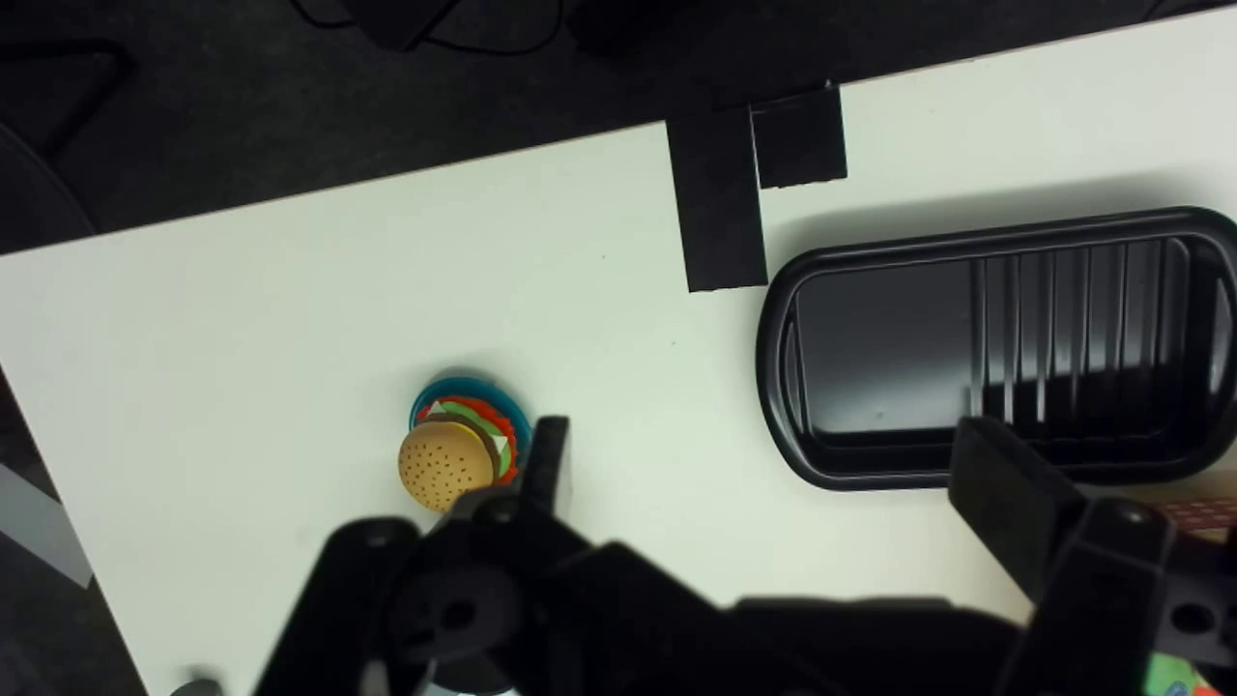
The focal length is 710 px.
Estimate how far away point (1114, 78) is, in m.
0.37
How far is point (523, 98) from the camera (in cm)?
130.8
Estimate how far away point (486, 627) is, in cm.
11.7
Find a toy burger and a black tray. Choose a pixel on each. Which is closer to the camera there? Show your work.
Toy burger: pixel (470, 433), depth ≈ 46.9 cm
Black tray: pixel (1050, 325), depth ≈ 41.2 cm
Compare the depths: 41.2 < 46.9
Answer: black tray
